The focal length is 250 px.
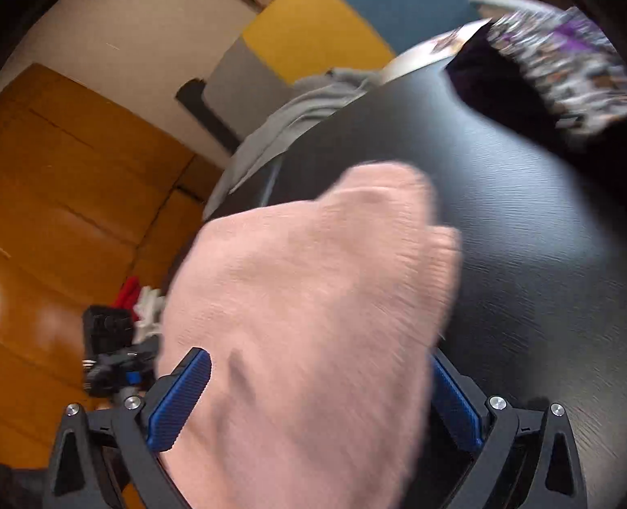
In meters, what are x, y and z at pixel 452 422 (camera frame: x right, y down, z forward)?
(0.056, 0.066, 0.072)

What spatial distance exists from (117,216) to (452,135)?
147.4cm

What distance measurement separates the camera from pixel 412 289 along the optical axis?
0.104 m

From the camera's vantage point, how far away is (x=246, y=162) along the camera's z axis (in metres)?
0.817

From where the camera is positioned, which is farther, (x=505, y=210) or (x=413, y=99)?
(x=413, y=99)

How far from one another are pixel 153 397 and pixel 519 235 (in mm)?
195

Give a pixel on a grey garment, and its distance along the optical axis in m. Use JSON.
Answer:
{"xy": [289, 112], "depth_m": 0.703}

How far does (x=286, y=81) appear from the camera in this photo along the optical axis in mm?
791

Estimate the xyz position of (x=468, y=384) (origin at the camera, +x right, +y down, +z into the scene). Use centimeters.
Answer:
(6.1, 4.9, 7.5)

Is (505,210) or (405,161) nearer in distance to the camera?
(505,210)

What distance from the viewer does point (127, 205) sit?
1.104 m

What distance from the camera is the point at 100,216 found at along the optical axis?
38.37 inches

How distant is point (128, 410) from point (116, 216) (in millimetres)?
1434

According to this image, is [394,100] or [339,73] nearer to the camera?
[394,100]

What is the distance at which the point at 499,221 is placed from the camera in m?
0.123

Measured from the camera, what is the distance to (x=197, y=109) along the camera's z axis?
1.035m

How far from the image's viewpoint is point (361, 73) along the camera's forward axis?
62.3 centimetres

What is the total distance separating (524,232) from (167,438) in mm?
197
